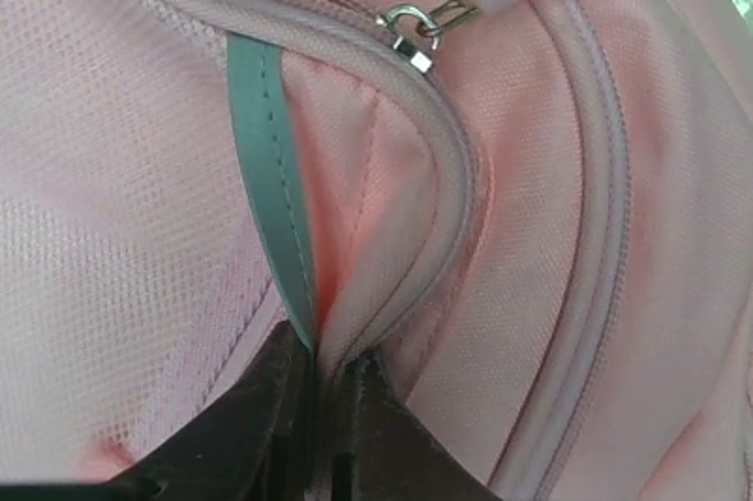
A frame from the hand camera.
From the camera, how far is the grey strip at column 260, row 134 (centimeters)? -> That's 12.6 centimetres.
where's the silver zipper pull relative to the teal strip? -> to the right of the strip, near its top end
How long do you think the grey strip at column 260, row 134 is (centimeters)? -> Approximately 5.1 centimetres.
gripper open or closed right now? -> It's closed, with the fingers pinched together.
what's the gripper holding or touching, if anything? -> It's pinching the zippered edge of a pink fabric bag.
